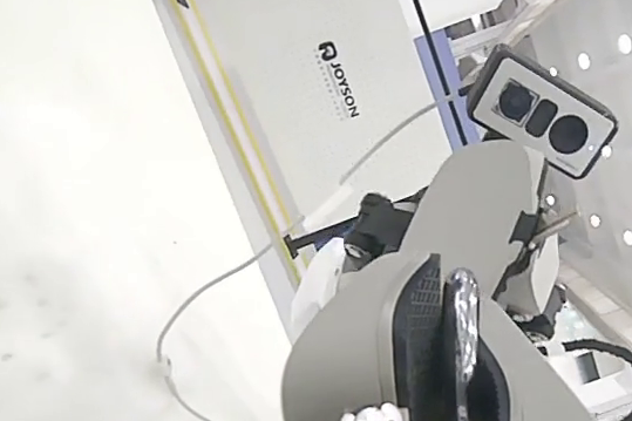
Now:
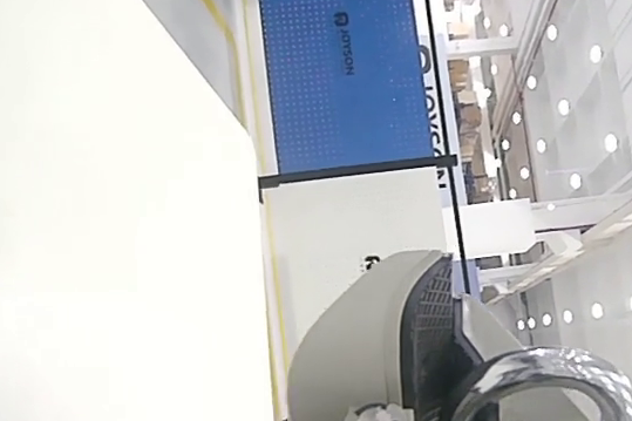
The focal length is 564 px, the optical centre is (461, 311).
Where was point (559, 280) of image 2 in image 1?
[539, 34]
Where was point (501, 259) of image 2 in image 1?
[472, 23]
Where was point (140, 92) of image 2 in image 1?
out of view
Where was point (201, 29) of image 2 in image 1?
out of view
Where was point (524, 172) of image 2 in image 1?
out of view
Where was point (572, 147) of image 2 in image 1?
out of view
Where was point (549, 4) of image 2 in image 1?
out of view
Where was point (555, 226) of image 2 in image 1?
out of view
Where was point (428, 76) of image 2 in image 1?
out of view
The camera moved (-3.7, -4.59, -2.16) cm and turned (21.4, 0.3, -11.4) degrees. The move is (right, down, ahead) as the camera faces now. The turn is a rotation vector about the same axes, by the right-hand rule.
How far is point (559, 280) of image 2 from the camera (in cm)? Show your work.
Match in image 1: (539, 34)
Lens distortion: small
Without the rotation = (539, 34) rotated by (-21.4, -0.3, 11.4) degrees = (557, 281)
Shift in x = 557 - 559 = -2 px, too small to triangulate
Depth ≈ 1087.2 cm
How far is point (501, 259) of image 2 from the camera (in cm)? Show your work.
Match in image 1: (472, 23)
Lens distortion: small
Without the rotation = (472, 23) rotated by (-21.4, -0.3, 11.4) degrees = (499, 261)
Shift in x = 499 - 501 = -2 px, too small to triangulate
Depth ≈ 1083.6 cm
